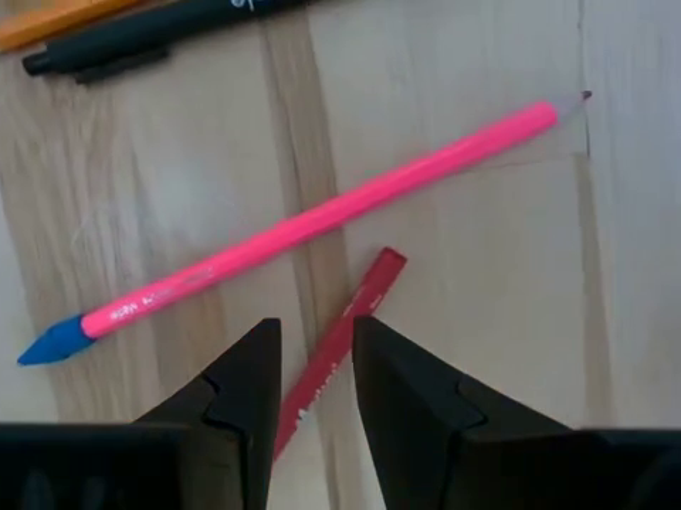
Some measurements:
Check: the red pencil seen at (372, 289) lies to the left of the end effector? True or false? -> false
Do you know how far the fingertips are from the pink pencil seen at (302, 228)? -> approx. 3.9 cm
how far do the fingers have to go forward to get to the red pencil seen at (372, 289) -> approx. 3.1 cm
